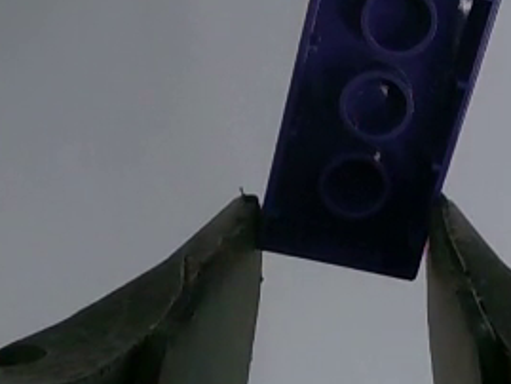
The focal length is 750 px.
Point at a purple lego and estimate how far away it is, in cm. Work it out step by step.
Pixel: (403, 0)
Opposite edges: (294, 77), (461, 121)
Apparent size = √((461 - 294)² + (121 - 77)²) = 173 px
Actual size ≈ 3.2 cm
Distance = focal length × actual size / apparent size = 750 × 3.2 / 173 = 13.9 cm
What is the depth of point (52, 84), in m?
0.317
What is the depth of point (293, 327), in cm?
30.4
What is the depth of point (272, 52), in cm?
32.6
